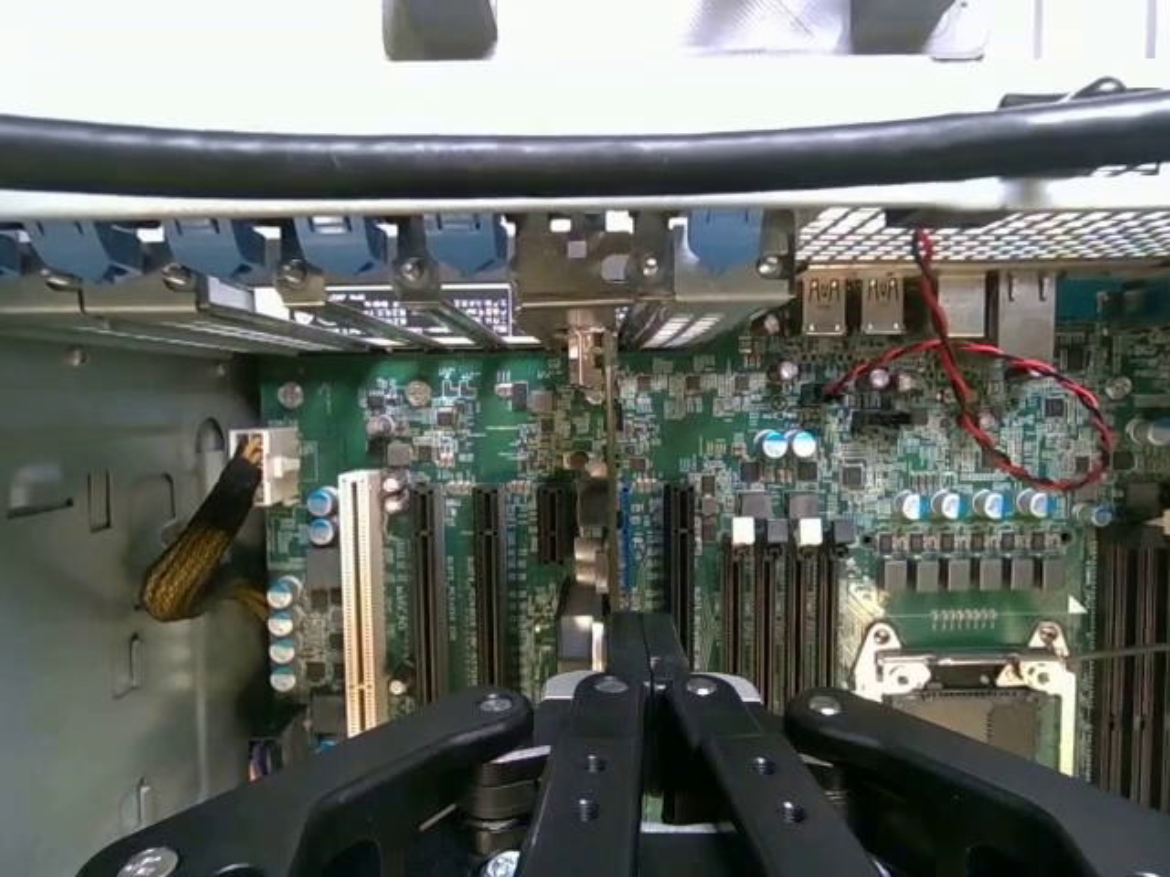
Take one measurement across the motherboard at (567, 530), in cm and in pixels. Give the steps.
Physical span: about 27.7 cm
Edge pixels: (267, 530), (1110, 530)
Span in the image = 1110 - 267 = 843 px
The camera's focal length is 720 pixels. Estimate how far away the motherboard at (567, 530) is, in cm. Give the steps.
Distance from the camera = focal length * physical span / span in the image = 720 * 27.7 / 843 = 23.7 cm
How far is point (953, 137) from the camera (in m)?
0.07
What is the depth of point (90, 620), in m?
0.17
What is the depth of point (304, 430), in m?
0.23
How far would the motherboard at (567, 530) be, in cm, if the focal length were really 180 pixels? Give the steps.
Distance from the camera = focal length * physical span / span in the image = 180 * 27.7 / 843 = 5.9 cm
